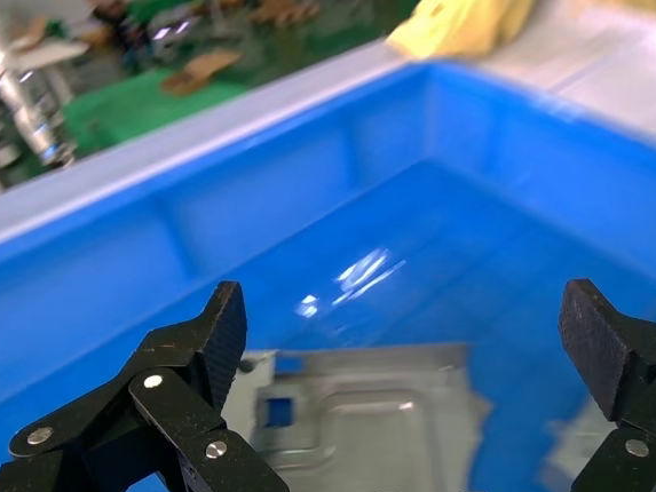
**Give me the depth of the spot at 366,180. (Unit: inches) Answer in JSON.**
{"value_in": 13.8}

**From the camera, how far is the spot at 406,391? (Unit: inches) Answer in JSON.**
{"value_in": 9.5}

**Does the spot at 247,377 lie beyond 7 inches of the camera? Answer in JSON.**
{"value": true}

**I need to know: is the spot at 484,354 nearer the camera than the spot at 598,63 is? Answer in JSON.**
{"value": true}

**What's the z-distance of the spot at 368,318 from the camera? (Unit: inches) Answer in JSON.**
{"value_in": 10.9}

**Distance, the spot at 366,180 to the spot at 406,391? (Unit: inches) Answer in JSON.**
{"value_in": 6.3}

